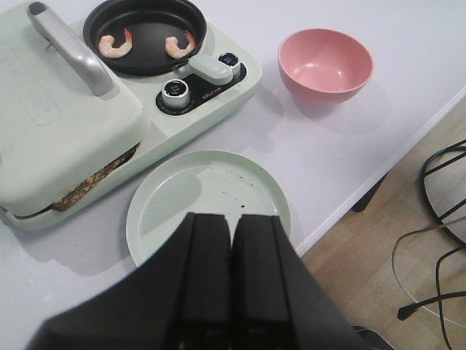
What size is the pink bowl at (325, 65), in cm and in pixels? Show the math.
Actual span ≈ 13.7 cm
Opposite edges: (279, 70), (372, 62)
Span in pixels = √((372 − 279)² + (70 − 62)²) = 93 px
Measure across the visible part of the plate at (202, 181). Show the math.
Actual span ≈ 18.1 cm
Opposite edges: (127, 216), (279, 186)
Span in pixels = √((279 − 127)² + (216 − 186)²) = 155 px
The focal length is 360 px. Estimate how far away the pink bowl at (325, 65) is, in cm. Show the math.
Distance = focal length × actual span ÷ span in pixels = 360 × 13.7 ÷ 93 = 53.0 cm
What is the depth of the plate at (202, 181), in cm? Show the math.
Distance = focal length × actual span ÷ span in pixels = 360 × 18.1 ÷ 155 = 42.0 cm
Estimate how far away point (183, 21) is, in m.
0.535
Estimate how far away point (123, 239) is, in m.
0.406
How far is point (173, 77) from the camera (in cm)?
47.1
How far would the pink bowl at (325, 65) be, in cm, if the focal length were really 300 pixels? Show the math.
Distance = focal length × actual span ÷ span in pixels = 300 × 13.7 ÷ 93 = 44.2 cm
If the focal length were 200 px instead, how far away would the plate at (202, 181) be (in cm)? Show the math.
Distance = focal length × actual span ÷ span in pixels = 200 × 18.1 ÷ 155 = 23.4 cm
